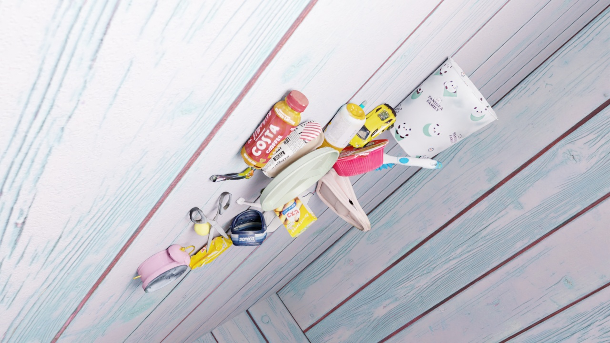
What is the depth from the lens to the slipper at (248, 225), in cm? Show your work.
Opposite edges: (249, 209), (248, 246)
Physical size across the line of sight ~ 10.4 cm
Apparent size = sqrt((249 - 248)**2 + (246 - 209)**2) = 37 px
Focal length ~ 440 px
Depth = focal length * physical size / apparent size = 440 * 10.4 / 37 = 123.7 cm
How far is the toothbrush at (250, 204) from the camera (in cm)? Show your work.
Opposite edges: (236, 200), (260, 205)
Physical size across the line of sight ~ 6.9 cm
Apparent size = sqrt((260 - 236)**2 + (205 - 200)**2) = 25 px
Depth = focal length * physical size / apparent size = 440 * 6.9 / 25 = 121.4 cm
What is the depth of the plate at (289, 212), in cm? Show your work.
Opposite edges: (267, 232), (313, 193)
Physical size across the line of sight ~ 19.3 cm
Apparent size = sqrt((313 - 267)**2 + (232 - 193)**2) = 60 px
Depth = focal length * physical size / apparent size = 440 * 19.3 / 60 = 141.5 cm
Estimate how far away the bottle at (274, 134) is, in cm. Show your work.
Opposite edges: (303, 93), (246, 163)
Physical size across the line of sight ~ 17.1 cm
Apparent size = sqrt((303 - 246)**2 + (163 - 93)**2) = 90 px
Depth = focal length * physical size / apparent size = 440 * 17.1 / 90 = 83.6 cm
